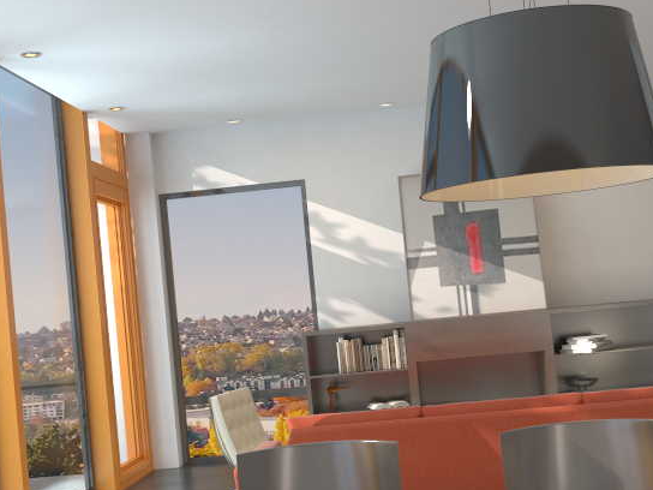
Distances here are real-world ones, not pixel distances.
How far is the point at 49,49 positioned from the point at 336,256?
3912mm

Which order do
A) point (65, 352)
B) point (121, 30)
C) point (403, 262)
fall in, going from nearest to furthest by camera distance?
point (121, 30)
point (65, 352)
point (403, 262)

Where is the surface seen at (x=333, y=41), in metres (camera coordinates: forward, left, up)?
(7.25, -0.04, 1.37)

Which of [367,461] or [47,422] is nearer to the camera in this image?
[367,461]

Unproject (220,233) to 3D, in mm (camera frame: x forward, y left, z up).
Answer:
(10137, 1011, 107)

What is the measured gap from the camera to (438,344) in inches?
361

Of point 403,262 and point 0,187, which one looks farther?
point 403,262

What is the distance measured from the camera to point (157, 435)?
9882 millimetres

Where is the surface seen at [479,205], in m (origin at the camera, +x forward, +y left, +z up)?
(9.68, -1.39, 0.35)

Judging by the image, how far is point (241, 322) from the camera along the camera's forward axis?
33.1 feet

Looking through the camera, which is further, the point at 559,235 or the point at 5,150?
the point at 559,235

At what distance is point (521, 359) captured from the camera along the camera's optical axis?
9107 mm

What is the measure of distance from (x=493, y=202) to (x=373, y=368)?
73.4 inches

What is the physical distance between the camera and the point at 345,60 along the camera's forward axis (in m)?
7.85

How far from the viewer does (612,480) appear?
3080mm

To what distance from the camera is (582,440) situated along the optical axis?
3.12 m

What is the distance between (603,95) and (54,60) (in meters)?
5.48

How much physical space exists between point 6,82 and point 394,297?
403cm

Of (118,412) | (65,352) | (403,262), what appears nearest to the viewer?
(65,352)

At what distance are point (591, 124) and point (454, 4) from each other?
462 cm

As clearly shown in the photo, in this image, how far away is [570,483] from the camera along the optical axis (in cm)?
310

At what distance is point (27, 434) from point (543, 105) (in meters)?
5.95

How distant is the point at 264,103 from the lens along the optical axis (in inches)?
361
